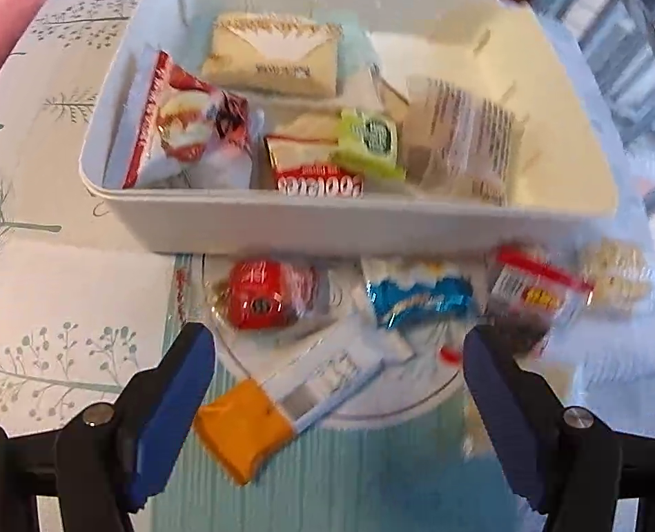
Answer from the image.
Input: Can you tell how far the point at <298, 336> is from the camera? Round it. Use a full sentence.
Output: The estimated depth of the point at <298, 336> from the camera is 25 centimeters.
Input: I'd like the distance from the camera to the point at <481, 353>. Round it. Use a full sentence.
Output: The estimated depth of the point at <481, 353> from the camera is 10 centimeters.
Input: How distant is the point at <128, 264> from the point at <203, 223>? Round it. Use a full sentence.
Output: Going straight from the point at <203, 223> to the point at <128, 264> covers 8 centimeters.
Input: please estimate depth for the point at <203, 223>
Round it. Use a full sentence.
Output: The point at <203, 223> has a depth from the camera of 21 centimeters.
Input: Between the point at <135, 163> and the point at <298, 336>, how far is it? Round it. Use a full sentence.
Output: Going straight from the point at <298, 336> to the point at <135, 163> covers 14 centimeters.
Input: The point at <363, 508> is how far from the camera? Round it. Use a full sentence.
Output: Relative to the camera, the point at <363, 508> sits at a depth of 22 centimeters.
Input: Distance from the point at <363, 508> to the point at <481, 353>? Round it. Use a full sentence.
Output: The actual distance between the point at <481, 353> and the point at <363, 508> is close to 17 centimeters.
